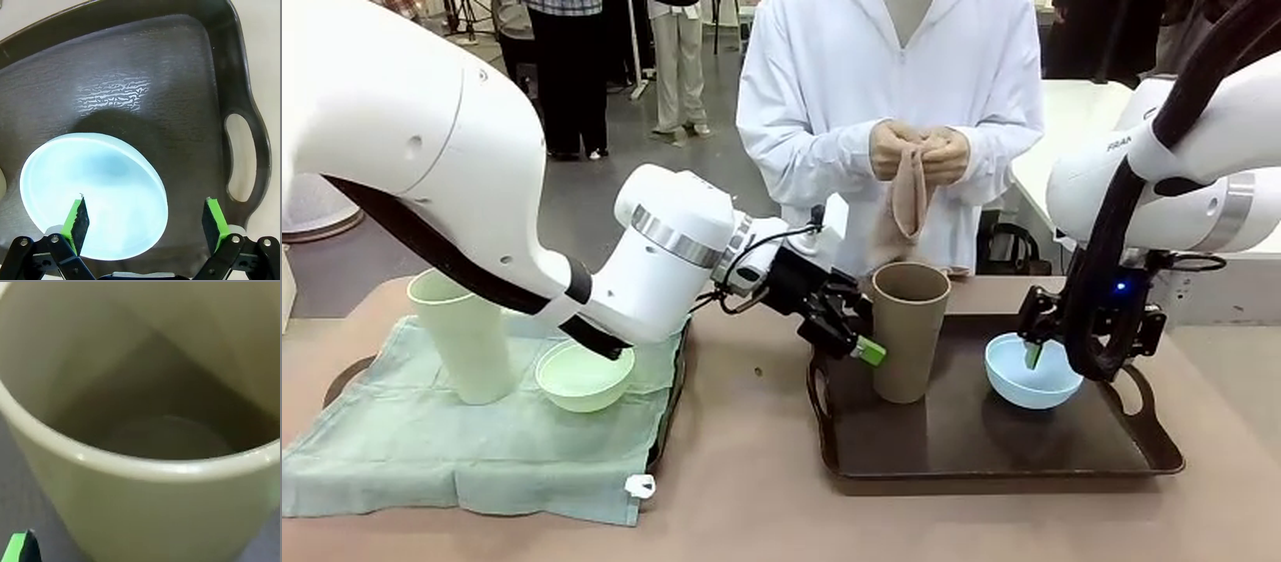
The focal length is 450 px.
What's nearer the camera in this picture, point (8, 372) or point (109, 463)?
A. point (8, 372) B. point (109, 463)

B.

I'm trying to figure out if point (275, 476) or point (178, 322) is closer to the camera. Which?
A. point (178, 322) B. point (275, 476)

B.

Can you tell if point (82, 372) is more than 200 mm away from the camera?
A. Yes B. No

B.

